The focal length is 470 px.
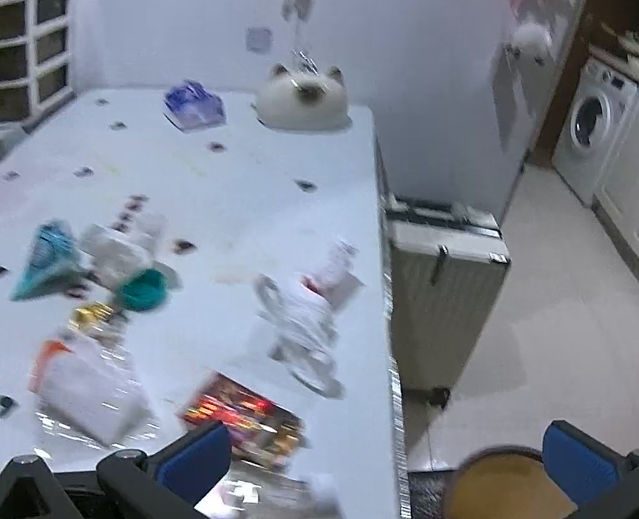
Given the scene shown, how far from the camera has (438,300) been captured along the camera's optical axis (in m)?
1.079

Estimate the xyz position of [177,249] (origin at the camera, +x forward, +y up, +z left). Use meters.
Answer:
(0.567, 0.016, 0.176)

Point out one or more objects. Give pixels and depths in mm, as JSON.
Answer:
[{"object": "orange label", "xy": [83, 391], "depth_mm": 355}, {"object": "red shiny wrapper", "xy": [245, 416], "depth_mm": 360}, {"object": "white suitcase", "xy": [444, 276], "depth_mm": 1034}, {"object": "purple packet", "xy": [192, 106], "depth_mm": 833}, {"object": "teal lid", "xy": [142, 289], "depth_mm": 493}, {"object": "white table", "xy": [235, 182], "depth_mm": 710}]

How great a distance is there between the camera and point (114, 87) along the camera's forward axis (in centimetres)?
105.0

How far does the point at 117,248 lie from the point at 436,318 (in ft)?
2.766

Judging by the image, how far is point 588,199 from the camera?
8.178 feet

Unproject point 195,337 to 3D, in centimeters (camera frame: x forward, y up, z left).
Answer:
(45.8, -7.5, 12.5)

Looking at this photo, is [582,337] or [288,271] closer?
[288,271]

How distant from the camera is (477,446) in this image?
3.954 feet

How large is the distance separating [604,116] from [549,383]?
5.853 ft

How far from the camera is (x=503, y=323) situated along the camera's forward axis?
162.9cm

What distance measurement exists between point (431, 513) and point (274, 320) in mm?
621

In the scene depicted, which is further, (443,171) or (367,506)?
(443,171)

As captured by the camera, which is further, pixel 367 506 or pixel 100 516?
pixel 367 506

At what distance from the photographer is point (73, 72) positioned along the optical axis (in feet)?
3.286

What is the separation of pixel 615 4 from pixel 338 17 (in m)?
2.737

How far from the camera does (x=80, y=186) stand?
67.3 centimetres

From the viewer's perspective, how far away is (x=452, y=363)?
1.212m
